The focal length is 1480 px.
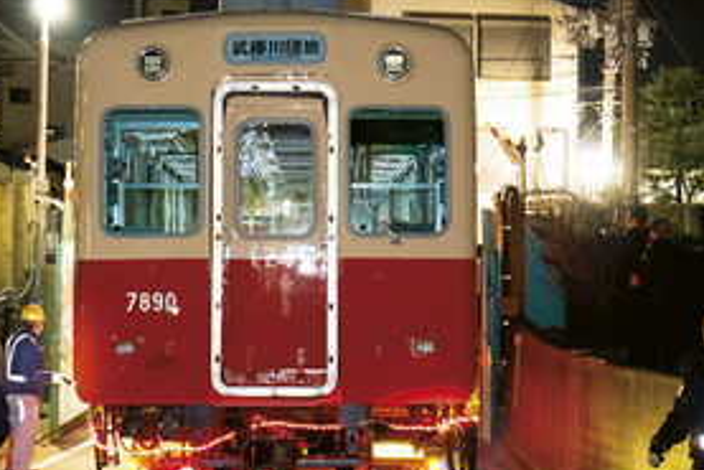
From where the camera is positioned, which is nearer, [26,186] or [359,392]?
[359,392]

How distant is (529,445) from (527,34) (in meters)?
33.1

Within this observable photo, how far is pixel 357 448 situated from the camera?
32.9ft

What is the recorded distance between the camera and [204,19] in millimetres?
9752

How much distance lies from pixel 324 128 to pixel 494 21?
38490mm

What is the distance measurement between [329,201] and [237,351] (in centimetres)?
115

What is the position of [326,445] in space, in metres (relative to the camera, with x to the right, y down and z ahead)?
(-0.17, 1.43, 10.08)

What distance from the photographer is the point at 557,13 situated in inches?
1873

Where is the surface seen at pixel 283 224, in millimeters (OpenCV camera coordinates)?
(-457, -68, 9845)

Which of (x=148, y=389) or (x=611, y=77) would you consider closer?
(x=148, y=389)

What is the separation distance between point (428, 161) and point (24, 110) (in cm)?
5851

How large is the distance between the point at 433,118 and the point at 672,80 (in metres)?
35.5

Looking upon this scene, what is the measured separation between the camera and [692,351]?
20139mm

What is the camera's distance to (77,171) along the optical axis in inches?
385

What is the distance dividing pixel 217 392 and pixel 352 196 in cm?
155

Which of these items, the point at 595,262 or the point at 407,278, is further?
the point at 595,262

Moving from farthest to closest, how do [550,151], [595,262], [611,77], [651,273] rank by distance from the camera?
[550,151] > [611,77] > [595,262] > [651,273]

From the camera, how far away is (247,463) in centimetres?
996

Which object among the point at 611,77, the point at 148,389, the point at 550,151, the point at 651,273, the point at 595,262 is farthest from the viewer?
the point at 550,151

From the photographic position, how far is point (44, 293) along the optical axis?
2565 centimetres

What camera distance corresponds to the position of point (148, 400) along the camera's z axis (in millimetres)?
9684

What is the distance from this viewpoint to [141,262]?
31.8 ft

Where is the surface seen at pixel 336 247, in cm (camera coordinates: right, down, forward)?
(-10, 8, 971)
